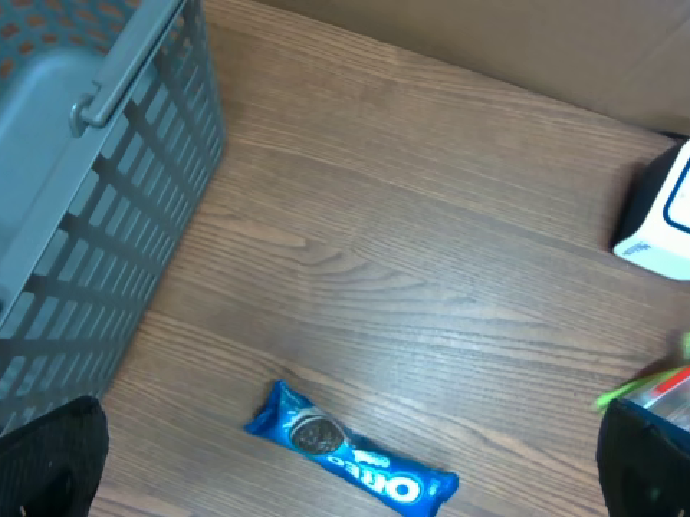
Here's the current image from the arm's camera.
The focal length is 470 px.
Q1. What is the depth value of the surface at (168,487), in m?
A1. 0.437 metres

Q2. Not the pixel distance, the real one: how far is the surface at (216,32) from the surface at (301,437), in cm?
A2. 45.1 centimetres

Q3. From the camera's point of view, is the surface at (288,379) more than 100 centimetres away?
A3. no

